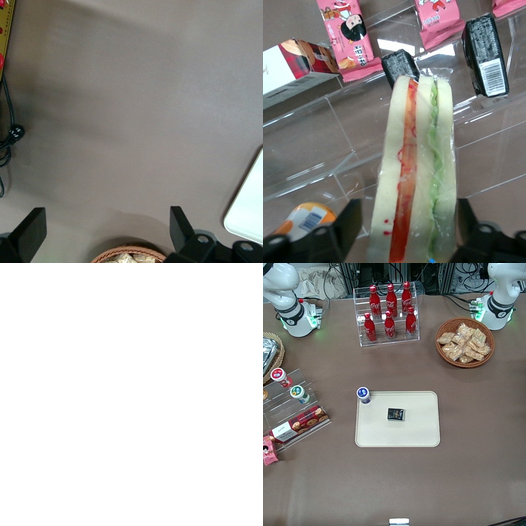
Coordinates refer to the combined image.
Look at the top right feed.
1. Compute the x-y correction (tool frame, no approach) needed to point the gripper at the sandwich at [416, 175]. (Unit: cm)
The lateral and vertical move bringing the gripper in line with the sandwich at [416, 175] is 0.5 centimeters right and 2.9 centimeters up.
2. How far left or right should I steer the arm to line up with the black packet at [401, 64], in cm?
The side offset from the fingertips to the black packet at [401, 64] works out to 1.1 centimeters left.
3. Compute the up-down displacement of the black packet at [401, 64] from the gripper's pointing axis in the end effector's frame. (Unit: cm)
Aligning the fingers with the black packet at [401, 64], as seen in the wrist camera, takes a vertical move of 10.9 centimeters up.
4. How far ahead of the fingertips is the black packet at [401, 64], measured along the gripper's pointing direction, in cm?
The approach-axis offset between the TCP and the black packet at [401, 64] is 5.4 centimeters.
